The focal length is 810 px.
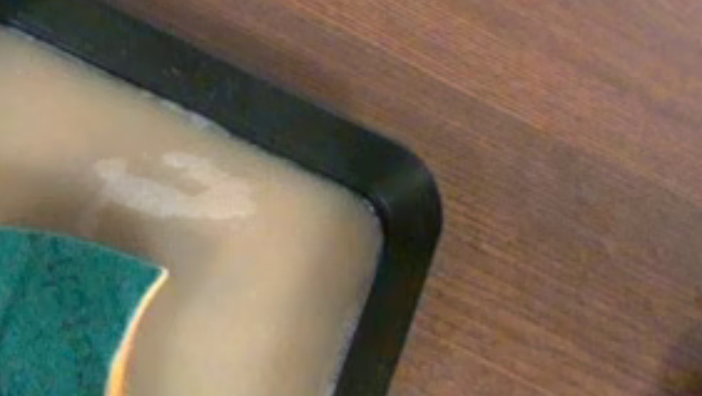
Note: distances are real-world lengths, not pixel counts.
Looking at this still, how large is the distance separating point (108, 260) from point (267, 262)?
6.5 cm

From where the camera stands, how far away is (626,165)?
36.3 cm

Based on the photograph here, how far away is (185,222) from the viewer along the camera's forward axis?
28.3 centimetres

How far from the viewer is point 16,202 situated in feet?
0.871

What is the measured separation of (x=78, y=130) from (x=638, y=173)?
23.5 cm

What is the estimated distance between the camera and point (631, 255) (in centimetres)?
34.8

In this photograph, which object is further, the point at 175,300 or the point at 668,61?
the point at 668,61

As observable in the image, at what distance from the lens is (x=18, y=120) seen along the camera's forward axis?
0.899 feet

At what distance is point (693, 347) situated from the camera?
0.343m

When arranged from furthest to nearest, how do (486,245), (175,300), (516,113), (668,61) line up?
(668,61) > (516,113) > (486,245) > (175,300)

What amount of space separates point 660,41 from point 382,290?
200 mm

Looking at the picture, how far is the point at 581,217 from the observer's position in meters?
0.346

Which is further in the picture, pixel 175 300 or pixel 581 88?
pixel 581 88

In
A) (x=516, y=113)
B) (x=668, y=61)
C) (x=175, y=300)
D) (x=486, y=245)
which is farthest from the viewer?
(x=668, y=61)

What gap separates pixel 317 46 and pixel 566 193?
0.393 ft

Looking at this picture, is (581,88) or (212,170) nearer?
(212,170)

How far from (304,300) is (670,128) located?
0.194 m

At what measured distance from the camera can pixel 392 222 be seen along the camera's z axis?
0.978ft

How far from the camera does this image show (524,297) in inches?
12.79

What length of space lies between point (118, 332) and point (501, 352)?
5.90 inches

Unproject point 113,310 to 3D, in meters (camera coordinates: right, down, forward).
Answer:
(-0.071, 0.034, 0.235)

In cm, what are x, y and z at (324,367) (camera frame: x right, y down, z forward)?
(-1.0, 5.9, 28.3)

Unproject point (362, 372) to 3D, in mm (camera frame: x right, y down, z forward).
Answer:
(3, 58, 269)
